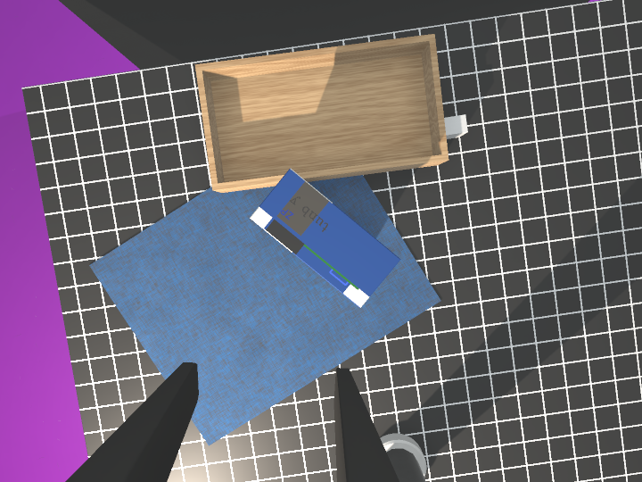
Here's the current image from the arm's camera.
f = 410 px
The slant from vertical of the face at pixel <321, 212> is 90°.
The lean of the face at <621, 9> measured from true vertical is 90°.
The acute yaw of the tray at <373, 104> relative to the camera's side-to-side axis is 7°.
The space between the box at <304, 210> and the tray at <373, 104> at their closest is 0.7 centimetres.
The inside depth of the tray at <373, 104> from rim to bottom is 4.5 centimetres.
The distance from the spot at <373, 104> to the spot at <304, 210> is 29.3 centimetres.
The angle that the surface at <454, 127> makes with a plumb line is 90°.
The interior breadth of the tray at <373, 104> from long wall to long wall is 15.9 centimetres.
